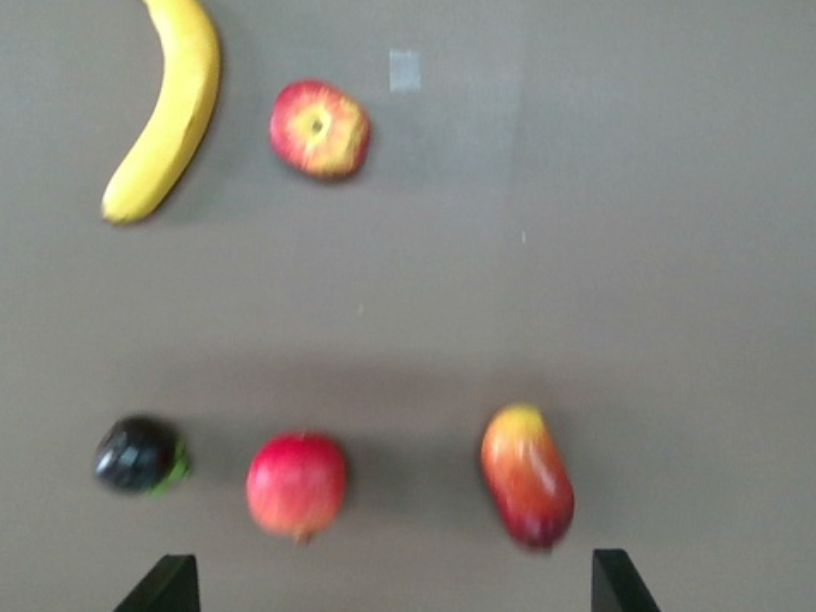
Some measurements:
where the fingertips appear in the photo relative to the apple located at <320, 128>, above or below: below
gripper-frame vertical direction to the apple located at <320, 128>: up
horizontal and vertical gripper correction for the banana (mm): 194 to the left, then 160 up
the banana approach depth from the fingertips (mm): 344
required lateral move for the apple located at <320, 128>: left
